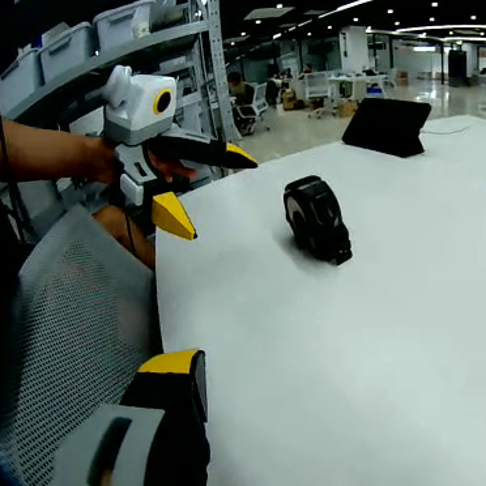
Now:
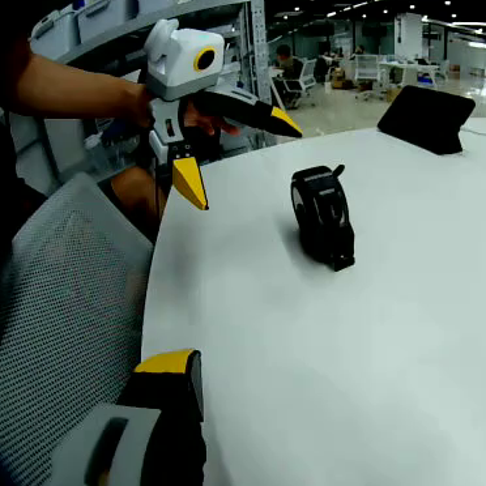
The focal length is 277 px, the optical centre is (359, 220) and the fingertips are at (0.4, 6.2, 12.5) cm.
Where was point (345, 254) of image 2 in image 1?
[343, 249]
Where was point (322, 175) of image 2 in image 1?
[314, 183]
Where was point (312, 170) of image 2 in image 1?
[305, 179]
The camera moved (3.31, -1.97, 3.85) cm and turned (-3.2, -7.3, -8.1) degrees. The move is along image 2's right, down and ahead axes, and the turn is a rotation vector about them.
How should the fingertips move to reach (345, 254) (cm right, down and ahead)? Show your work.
Same point in image 1: (343, 249)
Lens distortion: small
Corrected for the turn = (343, 249) rotated by (3.2, 7.3, 8.1) degrees = (375, 233)
Shift in x = 375 - 345 = 30 px
Pixels from centre = 375 - 359 = 16 px
Depth = (focal length * move right - pixels from centre * move ahead) / shift = (277 * 3.31 - 16 * 3.85) / 30 = (916.87 - 61.6) / 30 = 855.27 / 30 = 28.5 cm
Right of the camera = (x - centre x) * depth / focal length = (345 - 359) * 28.5 / 277 = -1.4 cm
Down from the camera = (y - centre y) * depth / focal length = (254 - 220) * 28.5 / 277 = 3.5 cm
From the fingertips = (right, down, depth) - fingertips = (-1.4, 3.5, 28.5) - (0.4, 6.2, 12.5) = (-1.8, -2.7, 16.0) cm
Between the fingers? no
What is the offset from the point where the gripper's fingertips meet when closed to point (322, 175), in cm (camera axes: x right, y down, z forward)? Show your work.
Same point in image 1: (314, 183)
Lens distortion: small
Corrected for the turn = (314, 183) rotated by (3.2, 7.3, 8.1) degrees = (356, 164)
Shift in x = 356 - 322 = 34 px
Pixels from centre = 356 - 359 = -3 px
Depth = (focal length * move right - pixels from centre * move ahead) / shift = (277 * 3.31 - (-3) * 3.85) / 34 = (916.87 - (-11.55)) / 34 = 928.42 / 34 = 27.3 cm
Right of the camera = (x - centre x) * depth / focal length = (322 - 359) * 27.3 / 277 = -3.6 cm
Down from the camera = (y - centre y) * depth / focal length = (175 - 220) * 27.3 / 277 = -4.4 cm
From the fingertips = (right, down, depth) - fingertips = (-3.6, -4.4, 27.3) - (0.4, 6.2, 12.5) = (-4.0, -10.6, 14.8) cm
Between the fingers? no
